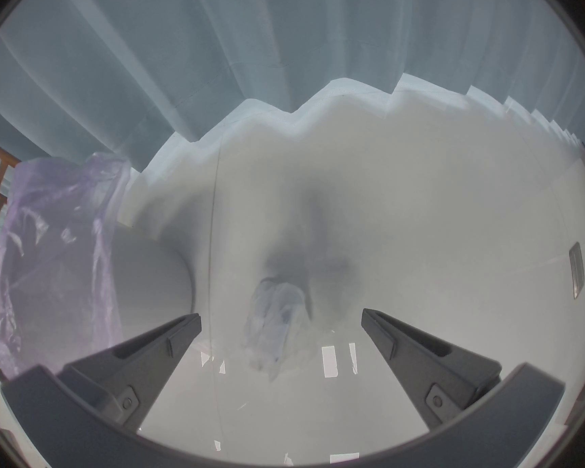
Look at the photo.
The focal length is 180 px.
Question: Let me know the depth of the spot at pixel (x=360, y=311). A rough figure will do.
Answer: Approximately 181 mm.

Question: Let me know the depth of the spot at pixel (x=395, y=311). A rough figure will do.
Answer: Approximately 171 mm.

Question: Let me know the depth of the spot at pixel (x=155, y=110). A rough figure will do.
Answer: Approximately 266 mm.

Question: Let me know the depth of the spot at pixel (x=240, y=216). A rough figure will do.
Answer: Approximately 258 mm.

Question: Let me know the depth of the spot at pixel (x=227, y=331). A rough figure will do.
Answer: Approximately 205 mm.

